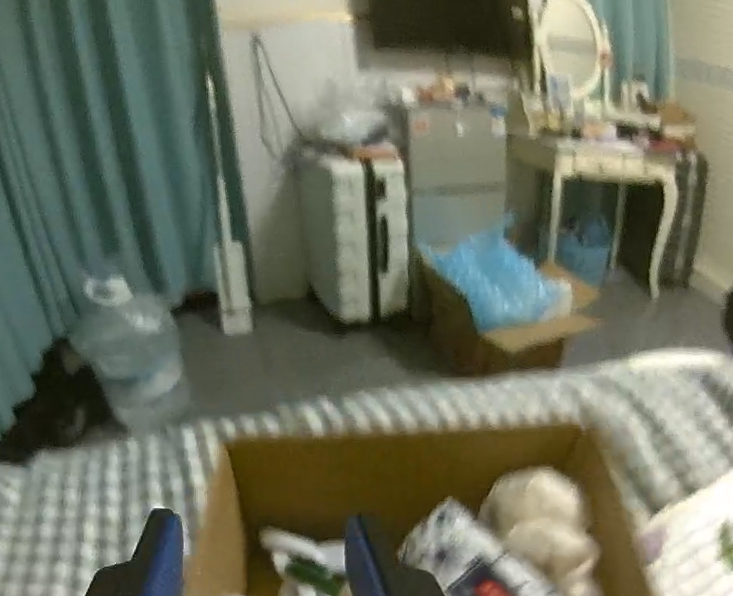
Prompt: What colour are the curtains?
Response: Teal green

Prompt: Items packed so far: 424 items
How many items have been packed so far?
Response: So far, 424 items have been packed.

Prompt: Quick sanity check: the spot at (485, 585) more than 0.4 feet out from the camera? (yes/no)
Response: yes

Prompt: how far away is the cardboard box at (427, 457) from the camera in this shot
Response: 0.9 feet

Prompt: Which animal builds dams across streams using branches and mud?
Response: The beaver

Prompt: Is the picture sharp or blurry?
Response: The picture is blurry, with soft edges throughout.

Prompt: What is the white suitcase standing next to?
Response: It is standing next to a small two-door fridge.

